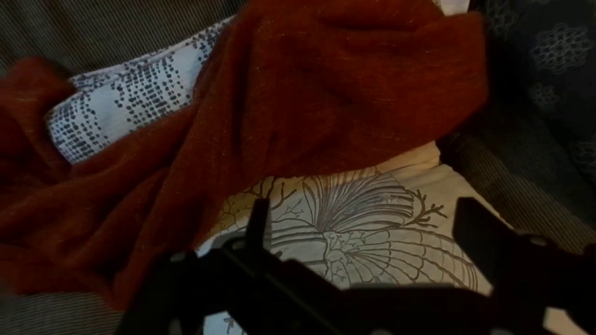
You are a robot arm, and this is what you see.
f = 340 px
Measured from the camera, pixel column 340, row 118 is 17 inches away.
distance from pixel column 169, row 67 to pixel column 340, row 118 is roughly 9 inches
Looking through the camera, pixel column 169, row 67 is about 17 inches away.
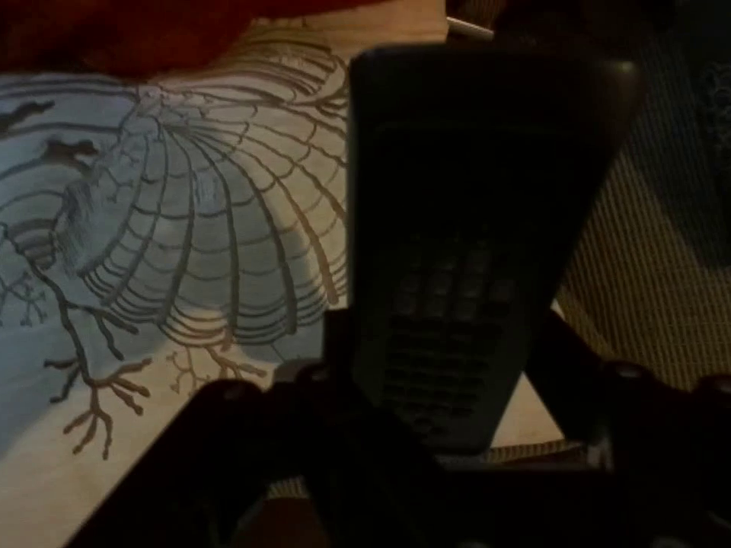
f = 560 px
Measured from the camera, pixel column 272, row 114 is 13 inches away.
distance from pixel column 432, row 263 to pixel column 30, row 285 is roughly 10 inches
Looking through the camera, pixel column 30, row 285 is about 12 inches away.
